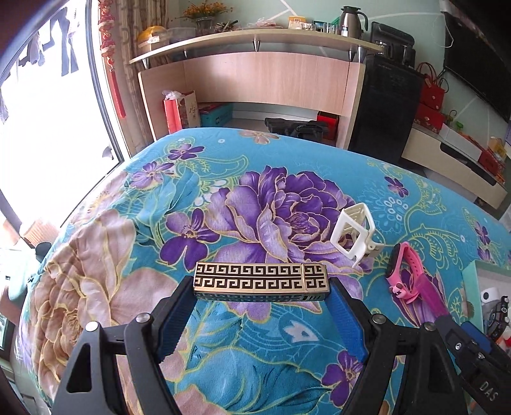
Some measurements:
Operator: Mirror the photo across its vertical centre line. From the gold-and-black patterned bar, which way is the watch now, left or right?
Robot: left
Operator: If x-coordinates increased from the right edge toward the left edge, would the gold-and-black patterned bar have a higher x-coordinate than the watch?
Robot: yes
